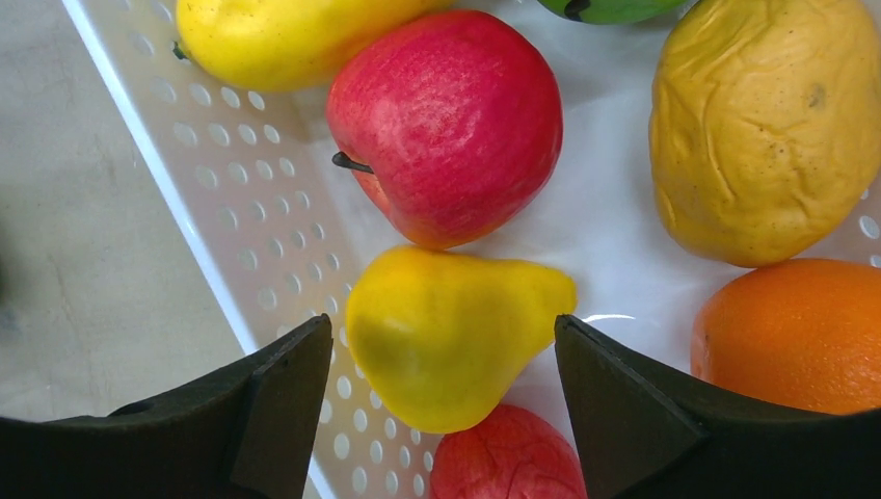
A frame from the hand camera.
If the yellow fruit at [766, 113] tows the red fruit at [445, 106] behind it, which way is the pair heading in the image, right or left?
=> right
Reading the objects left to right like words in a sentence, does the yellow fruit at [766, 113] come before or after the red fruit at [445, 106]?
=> after
